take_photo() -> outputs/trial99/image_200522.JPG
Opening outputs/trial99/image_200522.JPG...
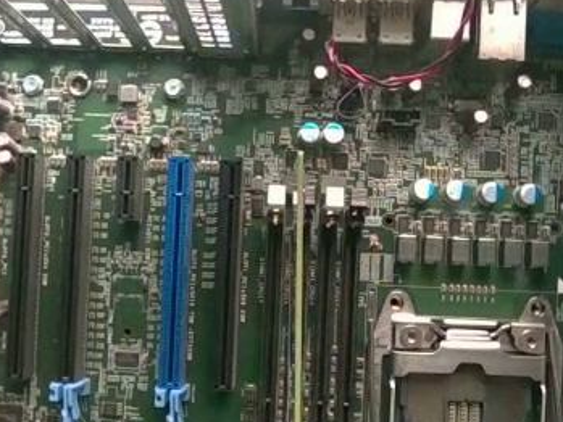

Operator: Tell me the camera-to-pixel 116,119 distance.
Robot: Approx. 26.0 cm.
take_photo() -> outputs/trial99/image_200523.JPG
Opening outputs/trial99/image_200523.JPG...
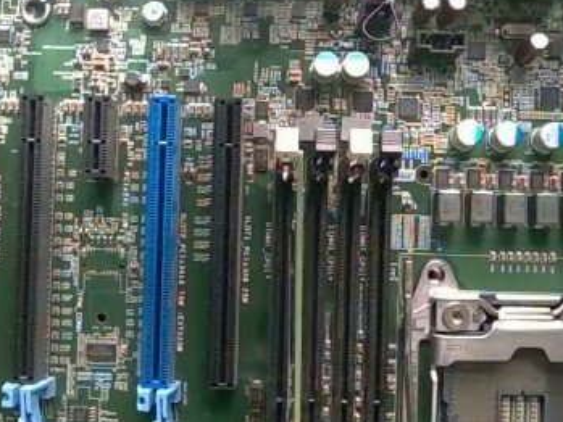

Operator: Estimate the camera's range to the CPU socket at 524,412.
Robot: Approx. 20.1 cm.
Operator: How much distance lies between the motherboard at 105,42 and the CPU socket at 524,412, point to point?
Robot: Approx. 18.1 cm.
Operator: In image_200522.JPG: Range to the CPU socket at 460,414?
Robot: Approx. 24.7 cm.
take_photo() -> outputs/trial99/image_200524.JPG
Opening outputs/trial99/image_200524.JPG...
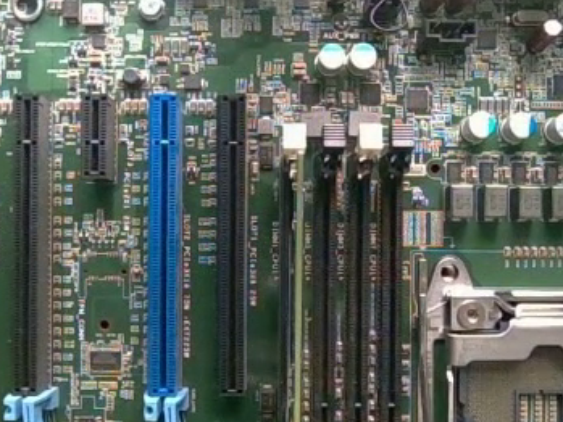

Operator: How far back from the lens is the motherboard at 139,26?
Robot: Approx. 20.1 cm.
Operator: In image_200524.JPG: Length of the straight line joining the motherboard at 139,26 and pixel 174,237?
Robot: Approx. 6.8 cm.
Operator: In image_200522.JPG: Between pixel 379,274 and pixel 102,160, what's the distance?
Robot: Approx. 12.2 cm.
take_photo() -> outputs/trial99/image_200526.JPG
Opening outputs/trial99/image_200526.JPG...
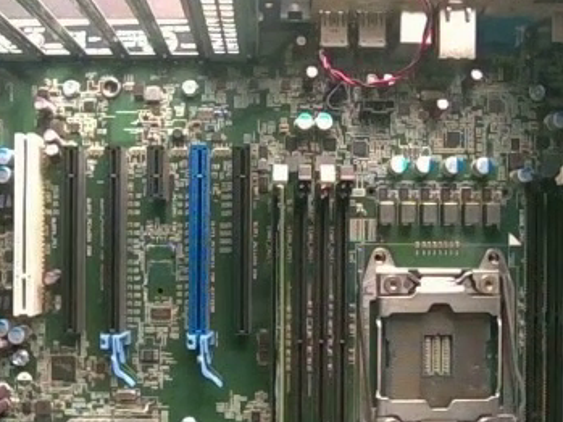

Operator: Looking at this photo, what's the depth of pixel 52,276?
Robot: Approx. 29.6 cm.
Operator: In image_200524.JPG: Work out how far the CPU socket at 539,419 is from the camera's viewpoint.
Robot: Approx. 19.5 cm.
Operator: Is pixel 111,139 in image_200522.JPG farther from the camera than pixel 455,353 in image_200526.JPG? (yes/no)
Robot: No.
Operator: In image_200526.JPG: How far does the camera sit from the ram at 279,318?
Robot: Approx. 30.2 cm.
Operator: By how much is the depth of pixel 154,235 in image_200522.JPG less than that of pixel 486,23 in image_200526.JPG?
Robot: 5.1 cm.
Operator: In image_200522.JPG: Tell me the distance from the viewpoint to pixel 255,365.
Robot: Approx. 25.2 cm.
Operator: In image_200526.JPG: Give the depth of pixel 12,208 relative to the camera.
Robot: Approx. 30.7 cm.
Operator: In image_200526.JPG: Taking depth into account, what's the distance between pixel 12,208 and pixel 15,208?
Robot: Approx. 1.6 cm.
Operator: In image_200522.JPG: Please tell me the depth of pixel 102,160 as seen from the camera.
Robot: Approx. 25.9 cm.
